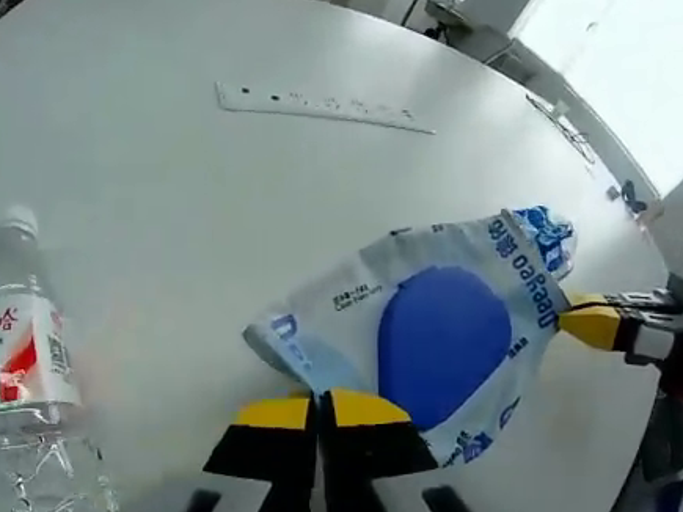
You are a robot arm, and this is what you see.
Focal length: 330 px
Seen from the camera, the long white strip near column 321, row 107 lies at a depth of 0.353 meters.
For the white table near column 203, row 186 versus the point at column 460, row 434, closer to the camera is the point at column 460, row 434.
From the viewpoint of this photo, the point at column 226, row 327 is 0.182 meters away.
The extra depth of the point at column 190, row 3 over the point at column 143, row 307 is 0.267 meters.
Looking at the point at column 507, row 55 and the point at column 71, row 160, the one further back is the point at column 507, row 55.
